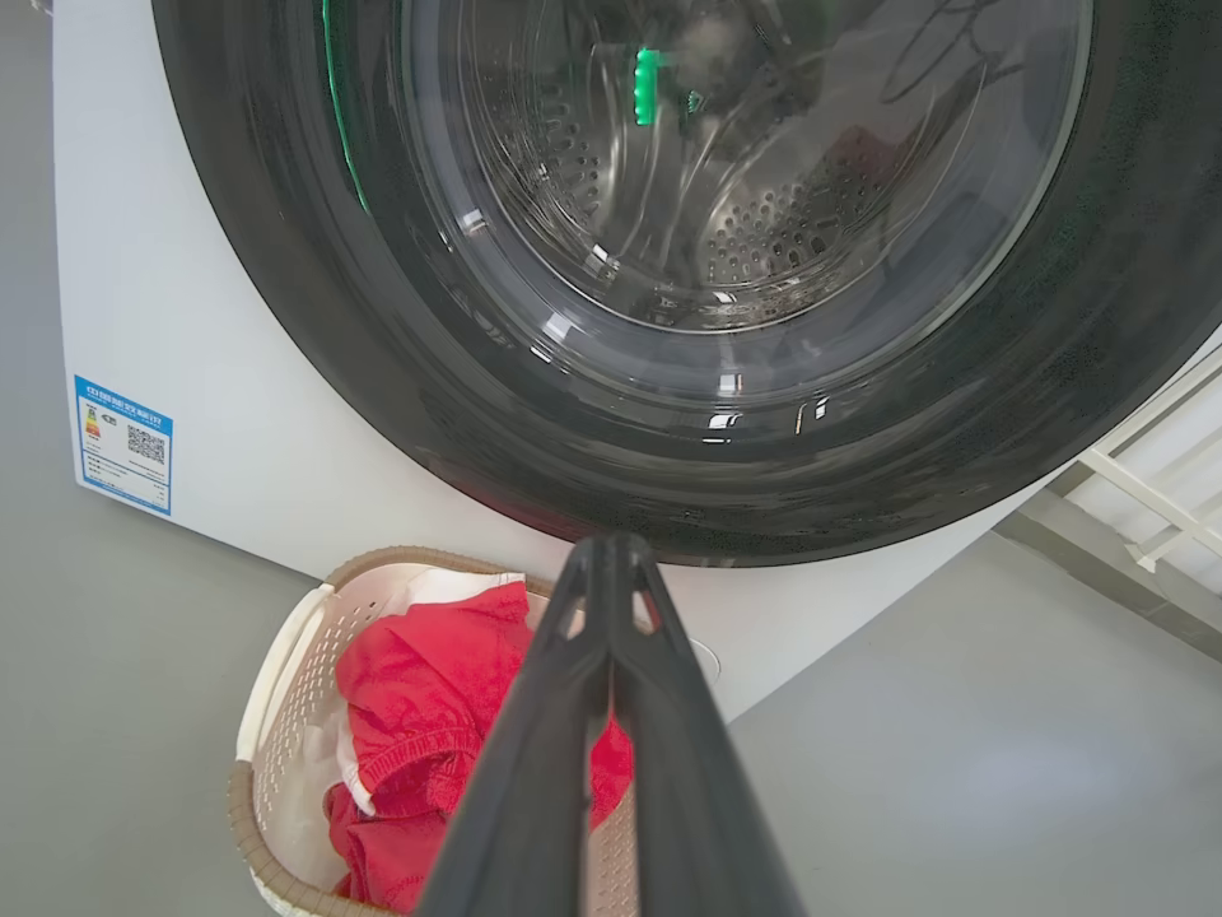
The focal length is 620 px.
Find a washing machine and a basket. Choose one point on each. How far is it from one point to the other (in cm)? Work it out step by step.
Washing machine: at (597, 345), depth ≈ 35.3 cm
Basket: at (292, 696), depth ≈ 34.6 cm
Offset in the image plane ≈ 26.2 cm
Depth offset = 35.3 − 34.6 = 0.7 cm
Straight-line distance = √(offset in the image plane² + depth offset²) = √(26.2² + 0.7²) = 26.2 cm
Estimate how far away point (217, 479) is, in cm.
43.1
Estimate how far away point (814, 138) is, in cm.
29.6
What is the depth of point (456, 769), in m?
0.340
